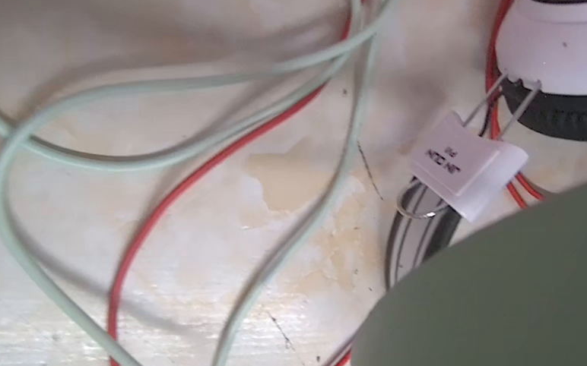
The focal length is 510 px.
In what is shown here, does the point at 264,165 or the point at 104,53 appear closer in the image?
the point at 104,53

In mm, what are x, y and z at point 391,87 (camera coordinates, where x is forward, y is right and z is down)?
(232, 47, -42)

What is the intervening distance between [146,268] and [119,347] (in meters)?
0.030

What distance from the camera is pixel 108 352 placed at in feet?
0.702

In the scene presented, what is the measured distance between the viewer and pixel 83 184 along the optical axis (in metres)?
0.198

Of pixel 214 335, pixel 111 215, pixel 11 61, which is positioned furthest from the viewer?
pixel 214 335

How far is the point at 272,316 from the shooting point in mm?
236

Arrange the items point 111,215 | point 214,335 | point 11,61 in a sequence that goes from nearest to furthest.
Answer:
1. point 11,61
2. point 111,215
3. point 214,335

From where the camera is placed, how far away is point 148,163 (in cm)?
20.3

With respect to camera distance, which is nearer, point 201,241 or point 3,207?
point 3,207

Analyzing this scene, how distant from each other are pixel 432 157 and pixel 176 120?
0.344 feet

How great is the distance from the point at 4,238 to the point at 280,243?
0.101m

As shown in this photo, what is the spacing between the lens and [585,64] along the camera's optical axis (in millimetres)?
177

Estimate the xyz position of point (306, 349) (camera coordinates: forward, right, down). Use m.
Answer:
(0.246, 0.008, 0.073)

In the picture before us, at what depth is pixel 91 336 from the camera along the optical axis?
0.693 ft

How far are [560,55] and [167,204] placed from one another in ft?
0.532

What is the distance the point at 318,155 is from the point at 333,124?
0.047 feet

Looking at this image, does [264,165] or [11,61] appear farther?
[264,165]

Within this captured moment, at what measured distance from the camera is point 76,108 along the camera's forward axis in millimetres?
192

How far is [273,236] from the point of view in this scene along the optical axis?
22.8 centimetres

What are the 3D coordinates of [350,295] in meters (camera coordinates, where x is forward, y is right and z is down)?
(0.249, 0.030, 0.051)

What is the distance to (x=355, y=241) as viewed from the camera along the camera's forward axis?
243 mm
